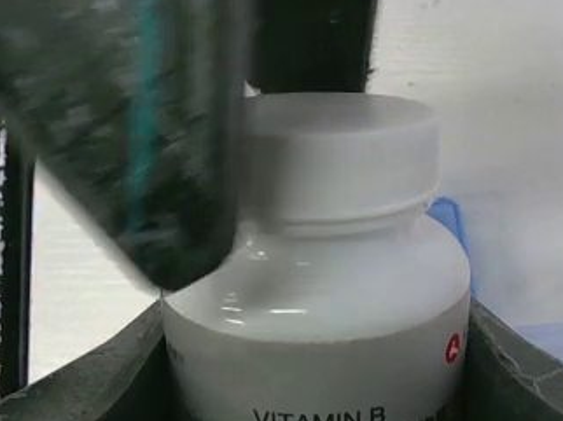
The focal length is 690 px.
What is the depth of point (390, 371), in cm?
9.3
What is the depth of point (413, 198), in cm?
9.4
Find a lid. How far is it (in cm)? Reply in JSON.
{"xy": [327, 156], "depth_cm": 8.7}
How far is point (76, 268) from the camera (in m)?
0.32
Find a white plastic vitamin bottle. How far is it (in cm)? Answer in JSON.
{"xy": [317, 348], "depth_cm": 8.9}
